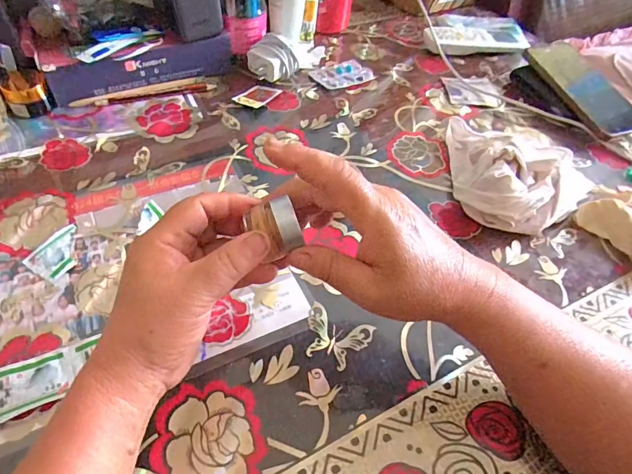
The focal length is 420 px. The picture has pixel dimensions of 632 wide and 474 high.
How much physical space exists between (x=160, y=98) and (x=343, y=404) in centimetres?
40.0

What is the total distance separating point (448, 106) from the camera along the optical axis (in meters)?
0.542

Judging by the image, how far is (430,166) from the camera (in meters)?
0.469

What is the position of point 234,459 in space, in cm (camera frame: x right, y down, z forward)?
(-5.3, 14.4, 26.8)

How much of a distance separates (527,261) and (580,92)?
0.886 feet

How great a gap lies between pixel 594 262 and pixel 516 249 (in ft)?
0.241

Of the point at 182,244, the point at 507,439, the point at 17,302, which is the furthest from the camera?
the point at 17,302

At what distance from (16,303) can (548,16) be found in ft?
2.940

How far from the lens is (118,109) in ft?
1.534

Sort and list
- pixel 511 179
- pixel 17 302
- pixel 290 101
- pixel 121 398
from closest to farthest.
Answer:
pixel 121 398
pixel 17 302
pixel 511 179
pixel 290 101

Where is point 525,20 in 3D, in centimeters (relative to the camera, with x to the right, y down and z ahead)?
(36.6, -38.0, 74.8)

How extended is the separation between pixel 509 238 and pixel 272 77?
331 mm

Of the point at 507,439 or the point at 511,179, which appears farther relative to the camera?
the point at 511,179

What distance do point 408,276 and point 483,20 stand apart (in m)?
0.625

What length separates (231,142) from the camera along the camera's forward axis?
0.458 m

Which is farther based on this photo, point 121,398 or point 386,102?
point 386,102

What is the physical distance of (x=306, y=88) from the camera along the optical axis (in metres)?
0.530

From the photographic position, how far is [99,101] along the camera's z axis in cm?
47.1

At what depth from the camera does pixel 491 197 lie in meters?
0.379

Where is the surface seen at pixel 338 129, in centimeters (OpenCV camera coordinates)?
(2.6, -12.6, 48.6)

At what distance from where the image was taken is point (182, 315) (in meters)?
0.212

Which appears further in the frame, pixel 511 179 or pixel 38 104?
pixel 38 104

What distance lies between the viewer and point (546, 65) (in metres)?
0.559
